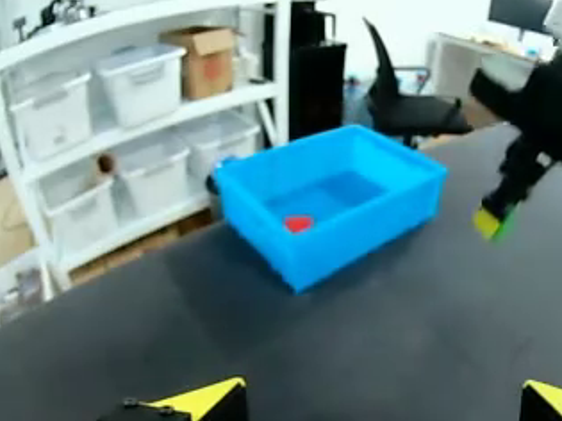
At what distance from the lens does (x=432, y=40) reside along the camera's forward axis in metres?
2.526

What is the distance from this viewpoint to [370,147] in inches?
20.24

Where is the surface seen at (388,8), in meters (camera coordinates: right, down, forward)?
(0.630, -1.392, 2.221)

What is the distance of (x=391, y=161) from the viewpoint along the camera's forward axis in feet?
1.594

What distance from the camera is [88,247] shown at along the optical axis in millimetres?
1426

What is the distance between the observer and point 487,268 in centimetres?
37.4

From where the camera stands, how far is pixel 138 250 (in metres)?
1.516

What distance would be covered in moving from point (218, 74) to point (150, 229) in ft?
2.192

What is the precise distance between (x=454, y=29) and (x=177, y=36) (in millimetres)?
2282

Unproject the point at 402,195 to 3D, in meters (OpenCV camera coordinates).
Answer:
(0.129, -0.017, 0.389)

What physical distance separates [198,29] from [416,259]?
1467 mm

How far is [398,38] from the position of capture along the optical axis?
2378 millimetres

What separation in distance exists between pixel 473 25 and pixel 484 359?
3.246 meters

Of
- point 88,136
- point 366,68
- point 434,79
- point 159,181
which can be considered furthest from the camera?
point 434,79

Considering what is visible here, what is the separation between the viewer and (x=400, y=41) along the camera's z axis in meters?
2.398

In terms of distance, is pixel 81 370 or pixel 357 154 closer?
pixel 81 370

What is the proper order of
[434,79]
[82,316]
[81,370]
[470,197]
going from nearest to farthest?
[81,370], [82,316], [470,197], [434,79]

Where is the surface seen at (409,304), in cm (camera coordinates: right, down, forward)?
(12.3, 9.1, 34.3)

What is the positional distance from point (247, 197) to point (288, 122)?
1.491 metres

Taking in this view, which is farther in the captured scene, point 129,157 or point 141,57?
point 129,157

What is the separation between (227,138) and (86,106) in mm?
627

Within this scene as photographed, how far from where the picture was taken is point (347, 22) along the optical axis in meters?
2.140

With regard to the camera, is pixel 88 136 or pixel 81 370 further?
pixel 88 136
